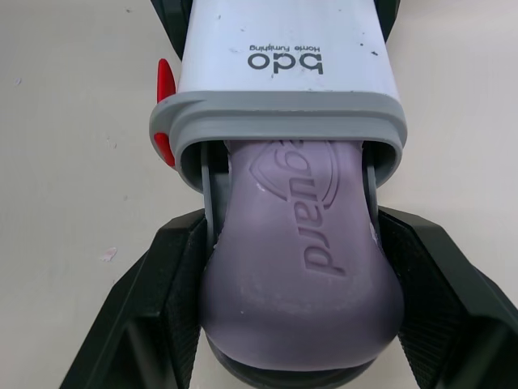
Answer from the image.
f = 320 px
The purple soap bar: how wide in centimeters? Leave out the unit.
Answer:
4.2
